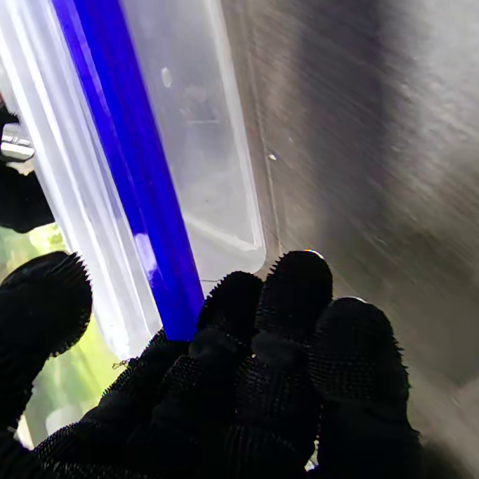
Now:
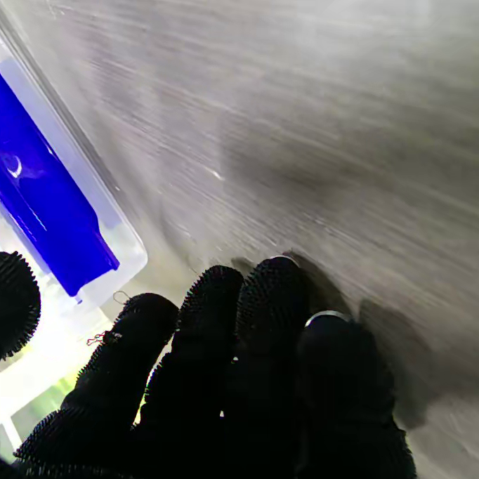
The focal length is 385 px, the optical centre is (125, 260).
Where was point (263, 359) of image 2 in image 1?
moved
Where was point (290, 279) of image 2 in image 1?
moved
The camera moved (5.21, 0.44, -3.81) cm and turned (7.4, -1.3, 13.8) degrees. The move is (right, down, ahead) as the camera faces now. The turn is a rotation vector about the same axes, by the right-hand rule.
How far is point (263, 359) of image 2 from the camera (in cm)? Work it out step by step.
Match in image 1: it moved, so can't triangulate
Depth by eye: about 8.8 cm
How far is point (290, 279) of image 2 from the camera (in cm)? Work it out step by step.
Match in image 1: it moved, so can't triangulate
Depth by eye: about 9.1 cm
